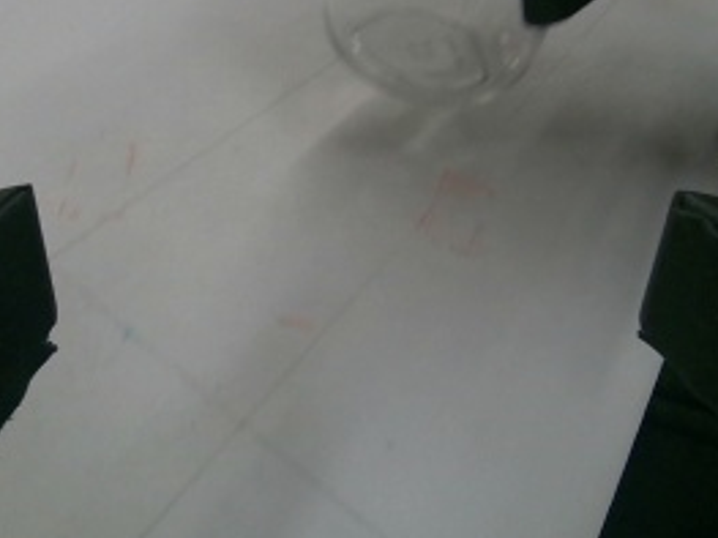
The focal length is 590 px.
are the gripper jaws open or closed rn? open
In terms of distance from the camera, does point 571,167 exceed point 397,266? yes
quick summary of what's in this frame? A wrist-camera view of a pale surface with faint lines and reddish marks, a clear round glass-like object at the top, and dark gripper fingers at the left and right edges.
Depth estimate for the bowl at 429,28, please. 0.336 m
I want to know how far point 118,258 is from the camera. 0.203 m
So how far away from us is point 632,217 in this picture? 0.284 m
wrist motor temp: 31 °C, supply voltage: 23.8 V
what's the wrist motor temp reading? 31 °C
